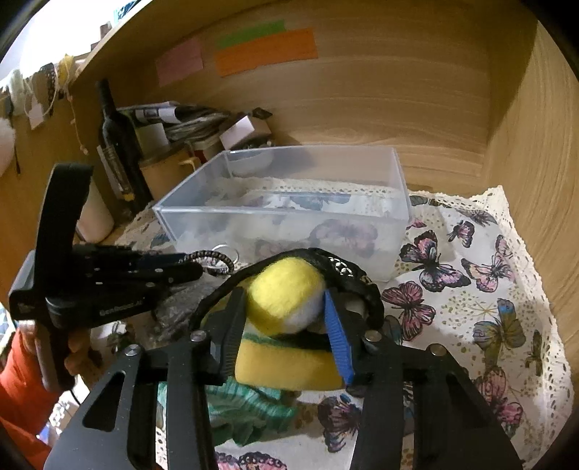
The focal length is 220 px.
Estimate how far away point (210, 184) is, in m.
0.303
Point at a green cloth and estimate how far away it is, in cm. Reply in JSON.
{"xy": [232, 404], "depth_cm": 10.5}
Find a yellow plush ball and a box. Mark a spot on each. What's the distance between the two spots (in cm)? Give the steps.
Yellow plush ball: at (286, 294), depth ≈ 10.6 cm
Box: at (340, 199), depth ≈ 29.9 cm
Offset across the image ≈ 11.3 cm
Depth offset = 29.9 - 10.6 = 19.3 cm
Distance = sqrt(offset across the image^2 + depth offset^2) = sqrt(11.3^2 + 19.3^2) = 22.4 cm
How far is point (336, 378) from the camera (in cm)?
11.0
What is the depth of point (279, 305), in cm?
10.4
